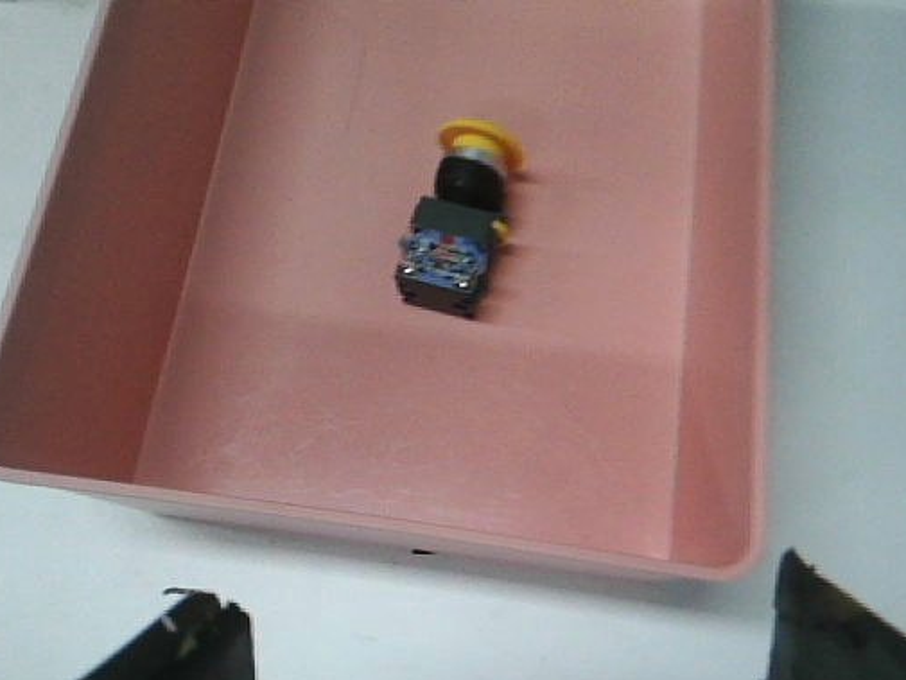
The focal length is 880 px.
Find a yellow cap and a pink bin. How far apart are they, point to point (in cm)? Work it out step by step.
Yellow cap: pixel (487, 135), depth ≈ 37.5 cm
Pink bin: pixel (209, 354), depth ≈ 37.8 cm
Difference in the image plane ≈ 15.1 cm
Depth difference = 37.8 - 37.5 = 0.3 cm
Straight-line distance = √(difference in the image plane² + depth difference²) = √(15.1² + 0.3²) = 15.1 cm
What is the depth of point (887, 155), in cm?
41.2
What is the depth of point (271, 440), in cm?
36.7
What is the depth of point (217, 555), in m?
0.36
